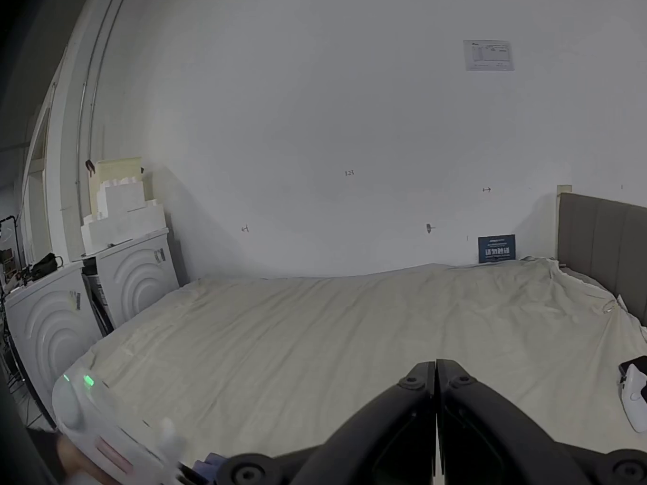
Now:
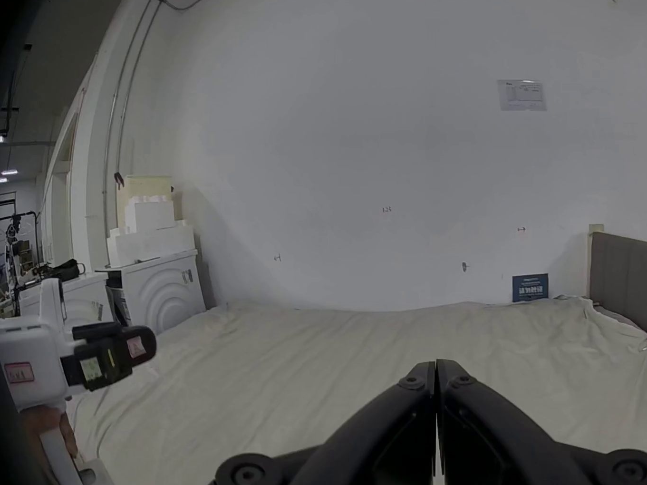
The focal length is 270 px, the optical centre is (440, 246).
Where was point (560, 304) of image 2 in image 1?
[526, 265]
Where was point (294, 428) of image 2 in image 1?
[252, 392]
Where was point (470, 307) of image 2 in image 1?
[435, 269]
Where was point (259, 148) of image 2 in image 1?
[224, 120]
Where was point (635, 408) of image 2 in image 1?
[596, 371]
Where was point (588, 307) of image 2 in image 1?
[554, 268]
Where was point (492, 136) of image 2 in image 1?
[456, 96]
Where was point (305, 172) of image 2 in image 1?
[269, 140]
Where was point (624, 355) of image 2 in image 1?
[588, 316]
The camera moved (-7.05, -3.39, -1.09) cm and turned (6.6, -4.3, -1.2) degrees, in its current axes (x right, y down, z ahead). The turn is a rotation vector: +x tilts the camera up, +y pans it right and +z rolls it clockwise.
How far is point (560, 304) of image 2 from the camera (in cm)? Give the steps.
In image 1: (526, 265)
Lens distortion: too large to triangulate
Depth by eye ≈ 106.7 cm
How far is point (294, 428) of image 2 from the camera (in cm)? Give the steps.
In image 1: (252, 392)
Lens distortion: too large to triangulate
Depth by eye ≈ 44.5 cm
